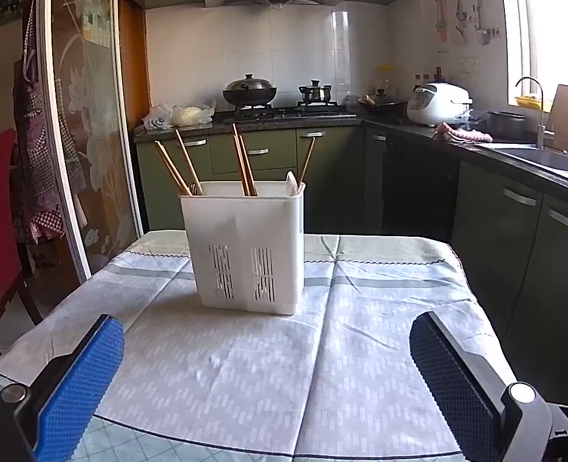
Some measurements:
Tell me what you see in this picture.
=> A white holder with chopsticks stands on a cloth-covered table between your two gripper fingers, with a kitchen counter, stove, pots and sink in the background.
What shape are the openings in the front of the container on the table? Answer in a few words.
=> Narrow vertical slits
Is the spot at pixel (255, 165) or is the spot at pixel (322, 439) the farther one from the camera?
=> The spot at pixel (255, 165)
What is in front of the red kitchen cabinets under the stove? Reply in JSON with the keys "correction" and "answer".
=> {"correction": "The cabinets under the stove are green, not red.", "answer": "A table with a patterned cloth and a utensil holder on it."}
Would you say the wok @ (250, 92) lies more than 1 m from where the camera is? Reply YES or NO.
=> YES
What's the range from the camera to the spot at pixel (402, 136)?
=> 1.49 m
